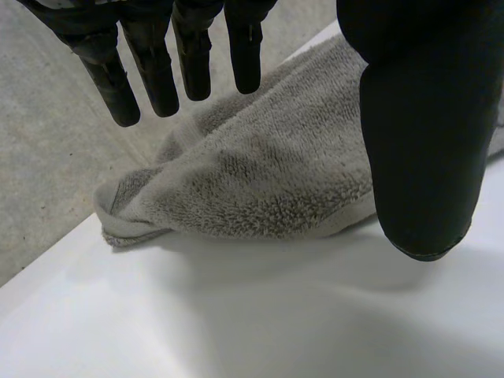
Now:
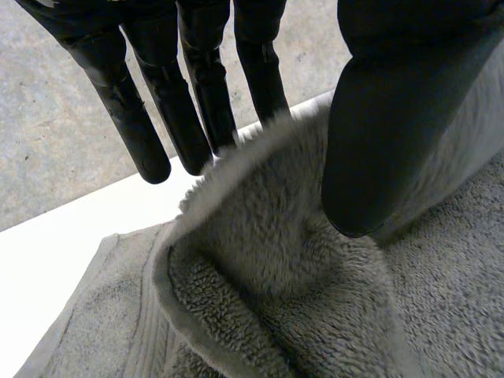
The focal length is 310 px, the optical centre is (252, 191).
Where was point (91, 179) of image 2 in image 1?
[70, 211]
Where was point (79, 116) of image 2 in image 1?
[30, 137]
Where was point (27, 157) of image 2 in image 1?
out of view
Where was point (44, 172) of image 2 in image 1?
[6, 219]
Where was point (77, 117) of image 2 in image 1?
[28, 138]
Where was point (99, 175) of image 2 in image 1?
[78, 203]
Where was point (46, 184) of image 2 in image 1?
[14, 233]
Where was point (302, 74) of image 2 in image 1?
[273, 30]
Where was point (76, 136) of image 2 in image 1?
[35, 162]
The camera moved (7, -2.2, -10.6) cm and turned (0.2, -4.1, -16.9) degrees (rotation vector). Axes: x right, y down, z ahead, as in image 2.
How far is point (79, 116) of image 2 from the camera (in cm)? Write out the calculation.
Same point in image 1: (30, 137)
Lens distortion: small
Corrected for the turn = (30, 137) rotated by (-0.2, 4.1, 16.9) degrees = (85, 84)
Shift in y = 84 - 116 = -32 px
Pixels from centre = 84 - 191 = -107 px
Depth = (focal length × move down - pixels from centre × move ahead) / shift = (310 × (-2.2) - (-107) × (-10.6)) / (-32) = (-682 - 1134.2) / (-32) = -1816.2 / (-32) = 56.8 cm
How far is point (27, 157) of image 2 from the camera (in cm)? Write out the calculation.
Same point in image 1: out of view, so can't triangulate
Depth ≈ 53.0 cm
